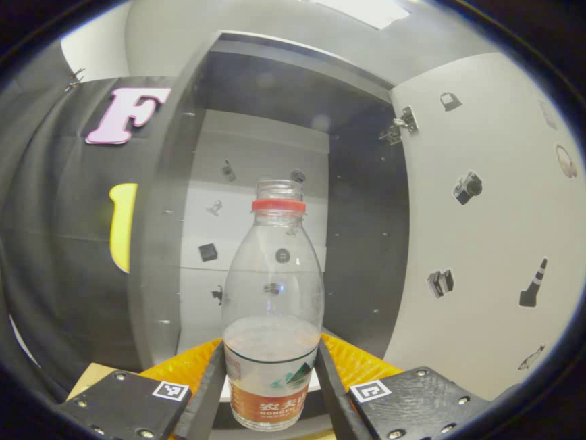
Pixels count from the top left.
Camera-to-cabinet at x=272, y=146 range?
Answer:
610 mm
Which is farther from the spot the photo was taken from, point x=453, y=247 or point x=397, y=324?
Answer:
point x=397, y=324
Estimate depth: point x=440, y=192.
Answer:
275 mm
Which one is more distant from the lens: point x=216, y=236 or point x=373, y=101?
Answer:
point x=216, y=236
